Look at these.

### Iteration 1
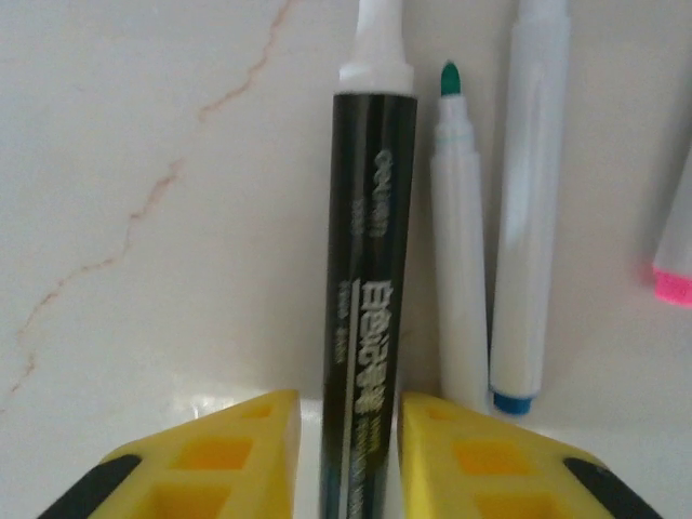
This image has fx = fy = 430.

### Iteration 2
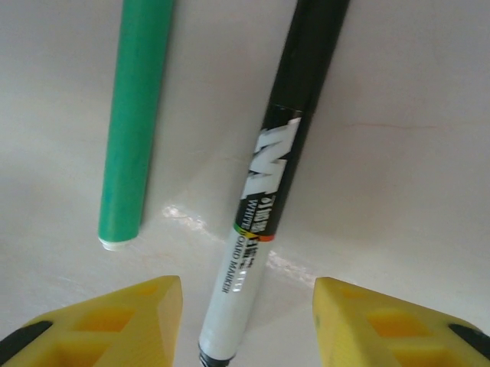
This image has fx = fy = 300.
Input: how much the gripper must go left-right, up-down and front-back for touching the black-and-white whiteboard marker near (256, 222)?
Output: Right 0.3 centimeters, up 1.6 centimeters and forward 1.5 centimeters.
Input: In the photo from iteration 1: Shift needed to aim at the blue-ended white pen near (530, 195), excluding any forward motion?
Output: Right 3.1 centimeters and up 4.9 centimeters.
